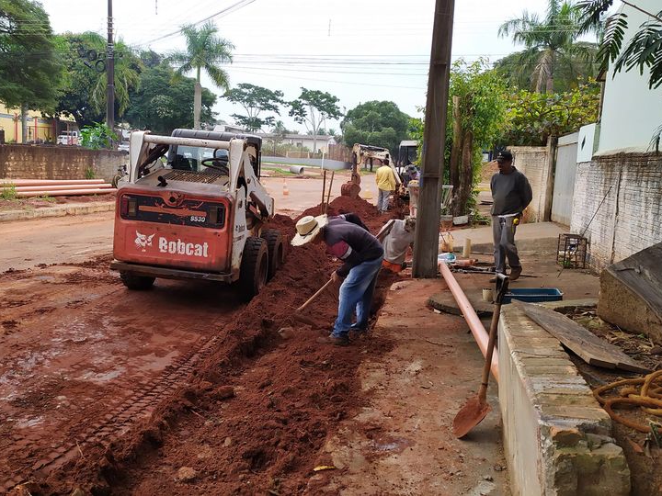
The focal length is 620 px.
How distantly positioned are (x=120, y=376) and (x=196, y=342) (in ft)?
4.28

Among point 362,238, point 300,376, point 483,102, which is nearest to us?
point 300,376

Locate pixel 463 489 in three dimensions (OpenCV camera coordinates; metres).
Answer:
(0.75, 1.37, 3.58)

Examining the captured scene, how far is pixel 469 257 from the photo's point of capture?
35.9 feet

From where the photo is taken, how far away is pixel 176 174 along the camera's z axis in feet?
28.8

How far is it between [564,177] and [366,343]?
979 centimetres

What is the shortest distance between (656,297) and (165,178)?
6107 mm

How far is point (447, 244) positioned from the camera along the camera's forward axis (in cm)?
1163

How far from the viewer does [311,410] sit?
4754 mm

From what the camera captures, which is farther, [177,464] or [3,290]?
[3,290]

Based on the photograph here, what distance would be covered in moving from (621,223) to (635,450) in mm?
6355

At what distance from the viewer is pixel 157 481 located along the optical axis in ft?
12.5

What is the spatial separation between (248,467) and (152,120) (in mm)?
52493

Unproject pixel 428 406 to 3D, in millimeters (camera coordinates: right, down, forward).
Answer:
(732, 1193, 4738)

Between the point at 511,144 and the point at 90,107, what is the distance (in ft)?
130

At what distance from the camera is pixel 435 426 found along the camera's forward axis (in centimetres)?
438

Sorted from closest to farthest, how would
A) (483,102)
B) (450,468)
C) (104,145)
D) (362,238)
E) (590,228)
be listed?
(450,468) → (362,238) → (590,228) → (483,102) → (104,145)

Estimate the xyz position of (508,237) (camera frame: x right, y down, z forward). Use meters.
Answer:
(2.35, -0.14, 8.44)

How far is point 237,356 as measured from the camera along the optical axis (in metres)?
6.28

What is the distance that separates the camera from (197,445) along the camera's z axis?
4334mm

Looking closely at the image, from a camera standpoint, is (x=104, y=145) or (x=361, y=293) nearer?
(x=361, y=293)

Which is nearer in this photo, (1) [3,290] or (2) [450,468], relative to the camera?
(2) [450,468]

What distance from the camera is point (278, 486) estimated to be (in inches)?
146
